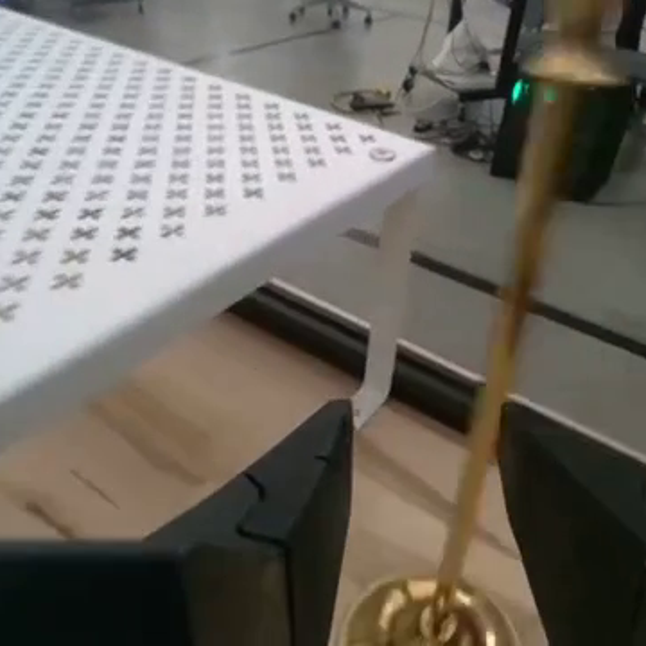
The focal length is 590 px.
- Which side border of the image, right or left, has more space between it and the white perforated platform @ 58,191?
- Right.
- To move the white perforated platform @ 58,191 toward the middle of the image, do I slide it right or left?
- Right.
